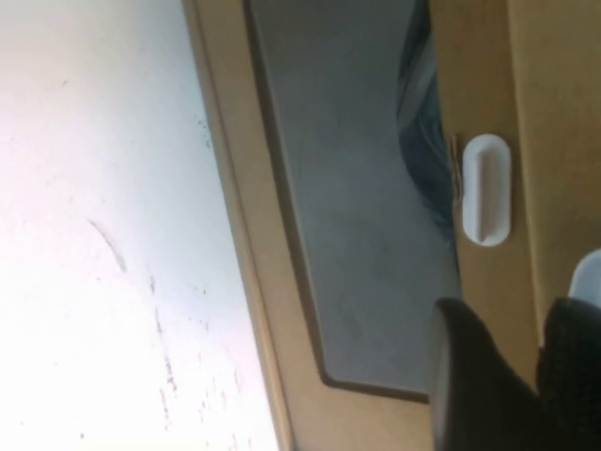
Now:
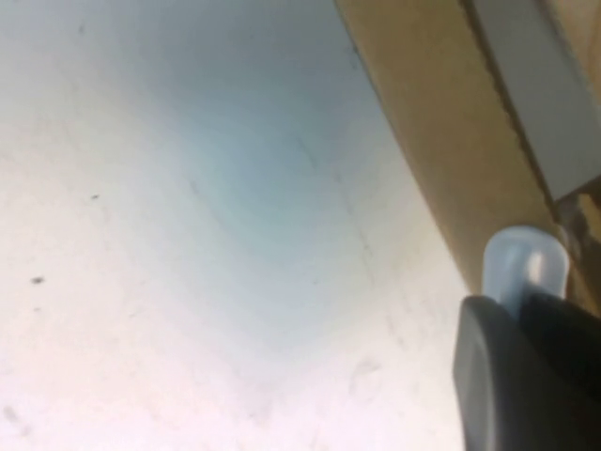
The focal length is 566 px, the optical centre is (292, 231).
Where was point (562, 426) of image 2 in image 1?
on the gripper
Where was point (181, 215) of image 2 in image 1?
out of view
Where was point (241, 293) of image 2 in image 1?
out of view
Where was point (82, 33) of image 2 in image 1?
out of view
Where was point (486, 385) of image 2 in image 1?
on the gripper
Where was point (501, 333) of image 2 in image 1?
on the gripper
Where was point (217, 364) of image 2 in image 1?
out of view
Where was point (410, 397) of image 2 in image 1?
out of view
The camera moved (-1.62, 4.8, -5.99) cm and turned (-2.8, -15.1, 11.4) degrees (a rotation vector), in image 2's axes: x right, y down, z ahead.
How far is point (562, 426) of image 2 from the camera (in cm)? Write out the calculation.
Match in image 1: it moves with the camera, so can't triangulate
Depth by eye ≈ 6.9 cm
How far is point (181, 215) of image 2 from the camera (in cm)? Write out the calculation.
Match in image 1: out of view, so can't triangulate
Depth by eye ≈ 23.5 cm
